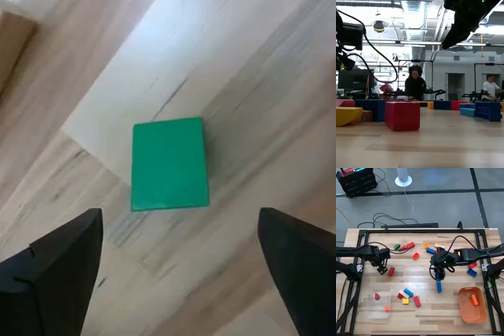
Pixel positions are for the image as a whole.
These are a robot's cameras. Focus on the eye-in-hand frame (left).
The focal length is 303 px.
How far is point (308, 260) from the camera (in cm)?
7.7
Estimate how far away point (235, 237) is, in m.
0.147
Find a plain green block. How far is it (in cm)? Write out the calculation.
Position in the image: (169, 163)
Edges: (165, 120), (170, 208)
Apparent size = √((170 − 165)² + (208 − 120)²) = 88 px
Real size ≈ 3.7 cm
Distance from the camera = focal length × real size / apparent size = 303 × 3.7 / 88 = 12.7 cm
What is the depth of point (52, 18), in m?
0.126
